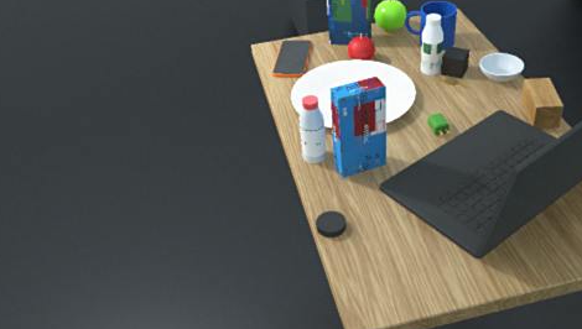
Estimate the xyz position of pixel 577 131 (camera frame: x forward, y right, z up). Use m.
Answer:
(0.901, 0.402, 0.046)

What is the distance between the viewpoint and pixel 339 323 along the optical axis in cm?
172.1

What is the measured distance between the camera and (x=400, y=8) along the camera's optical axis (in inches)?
60.70

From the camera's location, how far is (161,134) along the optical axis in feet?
8.020

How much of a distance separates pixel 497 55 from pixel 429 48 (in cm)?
15.7

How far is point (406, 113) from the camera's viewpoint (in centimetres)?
131.7

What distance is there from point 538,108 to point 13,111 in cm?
213.4

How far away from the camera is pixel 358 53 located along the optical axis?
1.447 metres

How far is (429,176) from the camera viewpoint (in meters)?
1.147

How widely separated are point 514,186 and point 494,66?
0.607m

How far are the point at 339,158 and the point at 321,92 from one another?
0.278m

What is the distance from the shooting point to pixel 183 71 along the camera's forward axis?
2782 millimetres

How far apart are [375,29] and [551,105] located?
532mm

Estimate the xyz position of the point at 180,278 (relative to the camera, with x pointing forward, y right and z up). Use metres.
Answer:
(1.893, -0.314, -0.325)

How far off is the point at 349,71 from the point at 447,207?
0.471 metres

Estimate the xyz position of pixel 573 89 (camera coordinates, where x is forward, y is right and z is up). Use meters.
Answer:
(2.430, 1.073, 0.284)

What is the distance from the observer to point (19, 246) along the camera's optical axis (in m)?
2.055

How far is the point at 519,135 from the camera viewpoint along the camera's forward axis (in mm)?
1211
